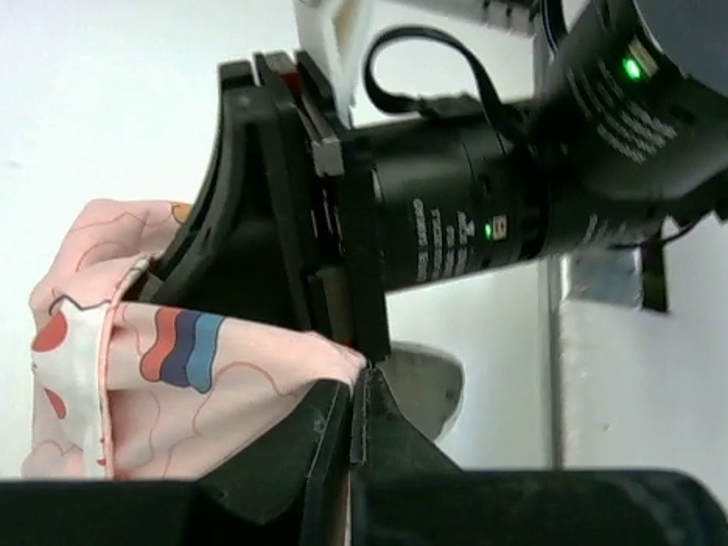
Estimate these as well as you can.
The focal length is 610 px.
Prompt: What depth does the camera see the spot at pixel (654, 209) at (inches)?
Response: Approximately 8.6 inches

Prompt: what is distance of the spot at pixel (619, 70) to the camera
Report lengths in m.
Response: Approximately 0.155 metres

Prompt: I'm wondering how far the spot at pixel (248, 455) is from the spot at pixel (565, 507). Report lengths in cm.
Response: Approximately 6.5 centimetres

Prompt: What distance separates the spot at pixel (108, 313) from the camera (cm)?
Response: Approximately 17.4 centimetres

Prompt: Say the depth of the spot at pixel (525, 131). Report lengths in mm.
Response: Approximately 197 millimetres

